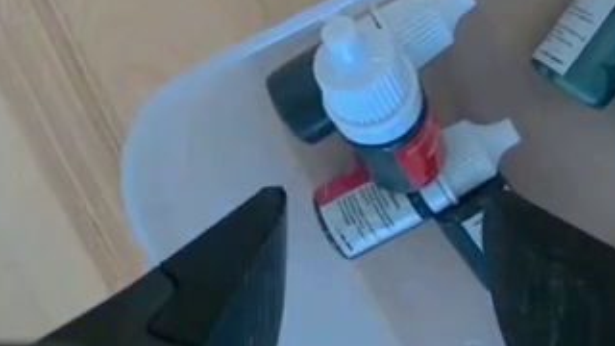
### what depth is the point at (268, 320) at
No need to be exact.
90 mm

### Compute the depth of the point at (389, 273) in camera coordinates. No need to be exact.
166 mm

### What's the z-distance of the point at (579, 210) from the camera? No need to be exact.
154 mm

